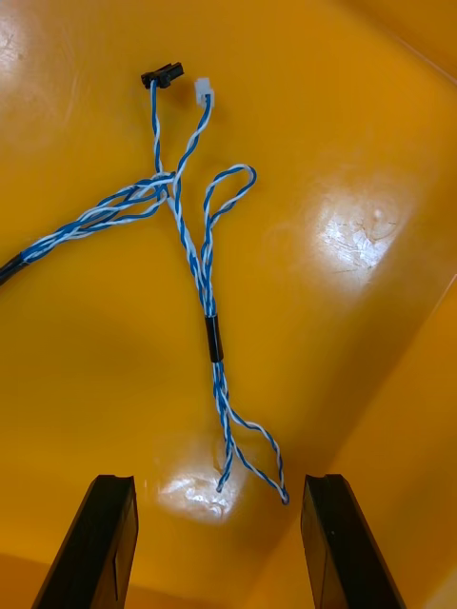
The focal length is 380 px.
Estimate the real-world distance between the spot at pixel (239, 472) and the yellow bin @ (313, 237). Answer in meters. 0.114 m
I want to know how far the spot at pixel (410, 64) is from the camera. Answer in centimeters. 13.6 cm
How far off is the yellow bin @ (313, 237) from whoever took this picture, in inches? 5.9 in
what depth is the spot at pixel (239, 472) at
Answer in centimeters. 17.8 cm
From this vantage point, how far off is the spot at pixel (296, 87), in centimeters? 13.3 cm
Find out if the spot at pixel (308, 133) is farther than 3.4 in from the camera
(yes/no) yes
